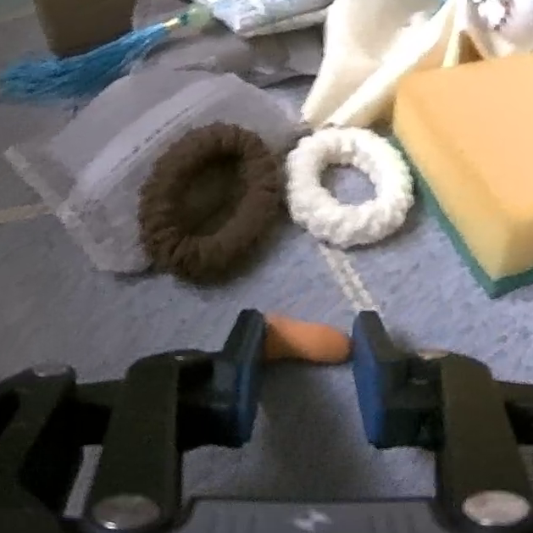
> distance camera the sponge at (527,152)
7.0 inches.
> how wide would u say the white scrunchie at (339,224) is
1.5 inches.
> Does the brown scrunchie at (212,193) fit in 5 inches of space side to side? Answer yes or no.
Yes.
